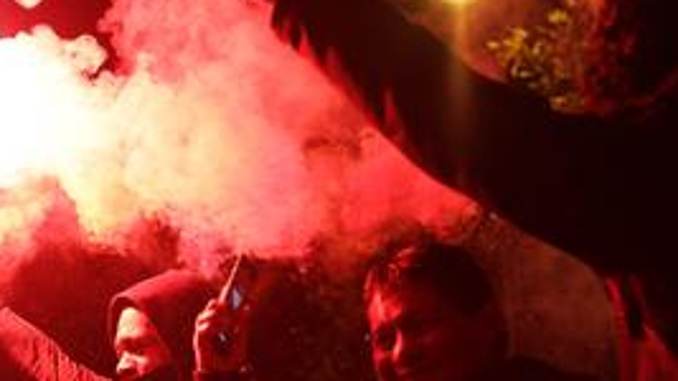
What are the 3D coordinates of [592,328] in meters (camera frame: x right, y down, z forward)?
(1.90, 1.05, 8.83)

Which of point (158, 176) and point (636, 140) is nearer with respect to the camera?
point (636, 140)

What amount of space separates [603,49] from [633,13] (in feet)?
0.27

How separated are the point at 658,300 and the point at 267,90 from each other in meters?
4.89

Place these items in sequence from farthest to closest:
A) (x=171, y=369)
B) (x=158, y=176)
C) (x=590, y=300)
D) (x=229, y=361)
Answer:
(x=590, y=300) → (x=158, y=176) → (x=171, y=369) → (x=229, y=361)

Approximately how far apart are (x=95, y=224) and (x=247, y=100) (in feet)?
3.63

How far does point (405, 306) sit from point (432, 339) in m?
0.14

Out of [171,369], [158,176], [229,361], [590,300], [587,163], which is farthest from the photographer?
[590,300]

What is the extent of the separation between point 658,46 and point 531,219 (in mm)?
507

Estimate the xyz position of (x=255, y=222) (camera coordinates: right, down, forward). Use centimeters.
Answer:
(-45, 17, 622)

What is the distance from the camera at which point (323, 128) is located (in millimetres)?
6592

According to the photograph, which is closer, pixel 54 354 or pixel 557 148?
pixel 557 148

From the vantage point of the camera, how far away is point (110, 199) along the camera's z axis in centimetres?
638

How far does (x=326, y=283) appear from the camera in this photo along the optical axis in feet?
27.5

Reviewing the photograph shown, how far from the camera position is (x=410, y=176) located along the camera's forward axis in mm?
6750

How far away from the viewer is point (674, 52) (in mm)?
1998

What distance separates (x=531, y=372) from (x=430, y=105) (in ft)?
6.03

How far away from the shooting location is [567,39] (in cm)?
743

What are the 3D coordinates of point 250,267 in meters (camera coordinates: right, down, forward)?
(-0.36, 0.32, 4.70)

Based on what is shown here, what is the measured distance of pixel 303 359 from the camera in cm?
865

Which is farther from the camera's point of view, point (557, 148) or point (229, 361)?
point (229, 361)

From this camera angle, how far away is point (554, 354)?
893 centimetres

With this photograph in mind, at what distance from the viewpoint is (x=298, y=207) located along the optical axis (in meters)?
6.40
